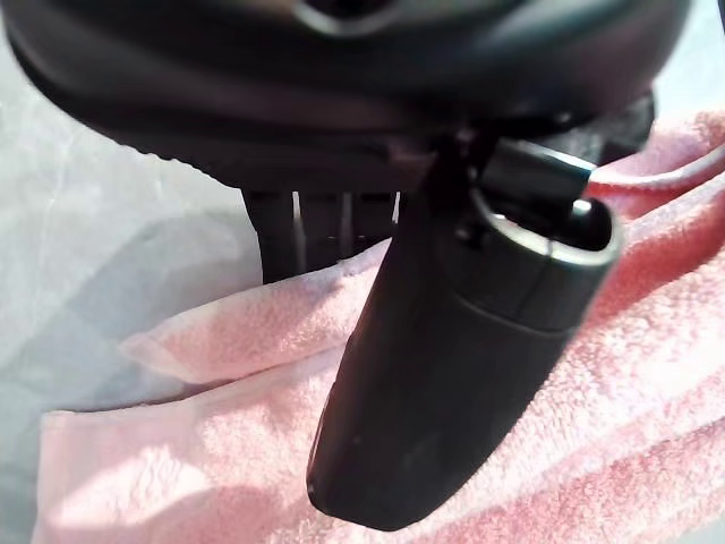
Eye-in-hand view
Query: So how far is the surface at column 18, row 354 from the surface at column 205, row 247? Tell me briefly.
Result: About 4.5in.
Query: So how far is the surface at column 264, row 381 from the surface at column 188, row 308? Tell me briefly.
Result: About 1.9in.
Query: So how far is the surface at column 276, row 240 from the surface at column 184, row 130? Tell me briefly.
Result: About 3.4in.
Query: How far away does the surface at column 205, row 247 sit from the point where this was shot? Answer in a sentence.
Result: The surface at column 205, row 247 sits about 5.9in away.
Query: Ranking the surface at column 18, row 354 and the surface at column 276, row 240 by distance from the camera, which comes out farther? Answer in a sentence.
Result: The surface at column 18, row 354 is further away.
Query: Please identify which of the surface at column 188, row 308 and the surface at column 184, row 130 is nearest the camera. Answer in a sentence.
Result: That would be the surface at column 184, row 130.
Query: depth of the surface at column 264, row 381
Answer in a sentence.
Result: That's 6.5in.
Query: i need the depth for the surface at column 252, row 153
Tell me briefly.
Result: Looks like 2.4in.
